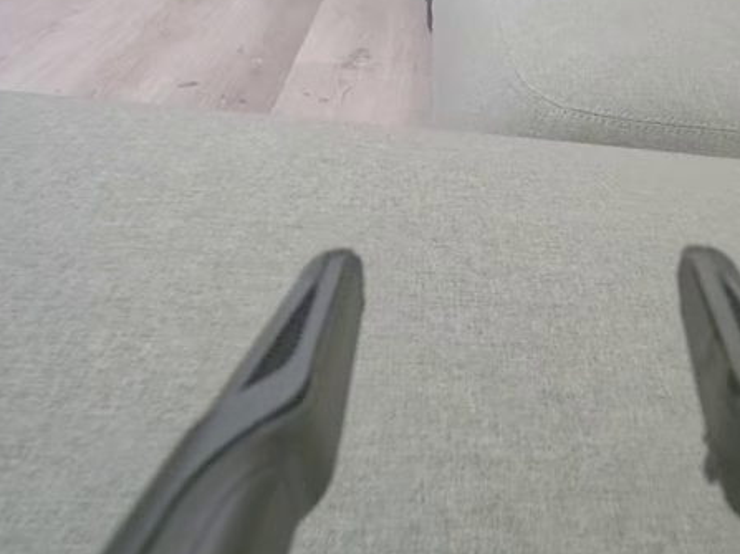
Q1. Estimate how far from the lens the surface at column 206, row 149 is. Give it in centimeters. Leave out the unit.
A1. 38.4

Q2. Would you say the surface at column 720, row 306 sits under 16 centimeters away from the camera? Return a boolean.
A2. true

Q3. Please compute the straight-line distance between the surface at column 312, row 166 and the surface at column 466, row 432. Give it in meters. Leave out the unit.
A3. 0.176

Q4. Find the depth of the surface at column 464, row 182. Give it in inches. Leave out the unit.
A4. 14.2

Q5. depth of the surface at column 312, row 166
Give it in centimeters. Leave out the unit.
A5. 37.1

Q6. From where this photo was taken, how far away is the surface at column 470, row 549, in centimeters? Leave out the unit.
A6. 20.2

